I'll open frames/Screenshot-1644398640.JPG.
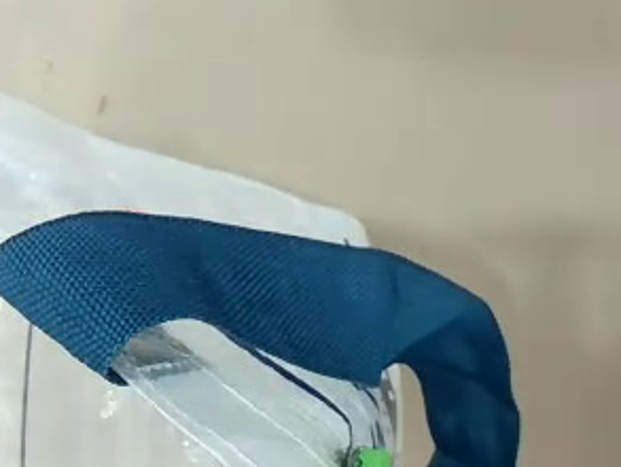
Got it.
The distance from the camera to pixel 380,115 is 391 millimetres.
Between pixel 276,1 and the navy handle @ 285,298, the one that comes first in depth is the navy handle @ 285,298.
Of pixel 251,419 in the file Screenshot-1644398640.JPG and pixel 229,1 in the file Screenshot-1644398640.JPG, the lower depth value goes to pixel 251,419 in the file Screenshot-1644398640.JPG.
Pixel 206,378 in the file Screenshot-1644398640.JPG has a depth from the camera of 135 millimetres.
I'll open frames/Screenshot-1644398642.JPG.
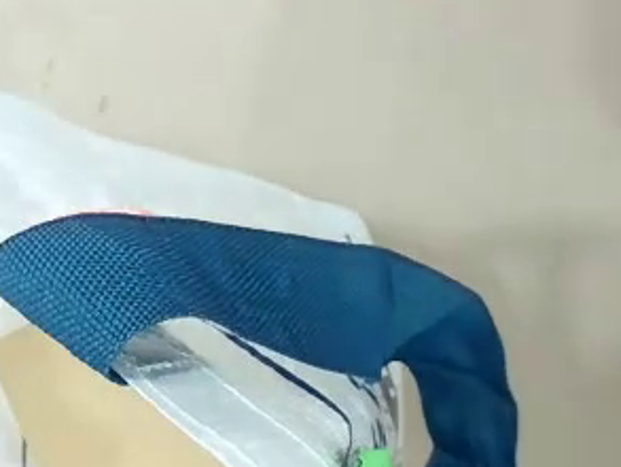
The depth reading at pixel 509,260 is 353 millimetres.
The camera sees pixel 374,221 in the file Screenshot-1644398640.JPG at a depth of 382 millimetres.
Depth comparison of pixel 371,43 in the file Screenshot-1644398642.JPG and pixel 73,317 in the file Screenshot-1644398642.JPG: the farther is pixel 371,43 in the file Screenshot-1644398642.JPG.
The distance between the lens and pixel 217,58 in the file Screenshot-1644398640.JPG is 433 millimetres.
